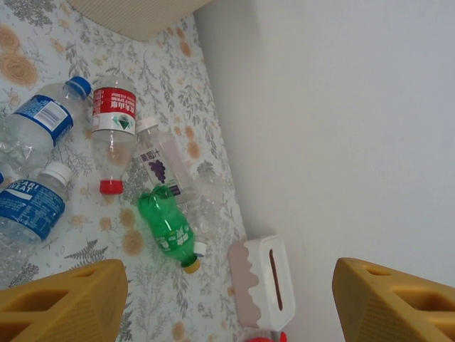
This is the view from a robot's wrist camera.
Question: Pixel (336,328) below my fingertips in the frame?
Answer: Yes.

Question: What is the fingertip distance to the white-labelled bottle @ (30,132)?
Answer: About 0.325 metres from the white-labelled bottle @ (30,132).

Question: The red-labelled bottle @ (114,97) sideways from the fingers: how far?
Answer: 0.166 metres to the left or so.

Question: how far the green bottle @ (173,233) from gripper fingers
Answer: roughly 0.372 metres

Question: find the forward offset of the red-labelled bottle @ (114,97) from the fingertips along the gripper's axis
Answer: About 0.343 metres along the axis.

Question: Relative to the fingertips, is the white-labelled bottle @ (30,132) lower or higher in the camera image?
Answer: The white-labelled bottle @ (30,132) is higher in the camera image.

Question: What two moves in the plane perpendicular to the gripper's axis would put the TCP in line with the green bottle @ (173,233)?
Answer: Go 0.089 metres to the left and 0.217 metres down.

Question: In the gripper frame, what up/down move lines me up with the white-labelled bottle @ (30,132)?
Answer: Shift 0.028 metres down.

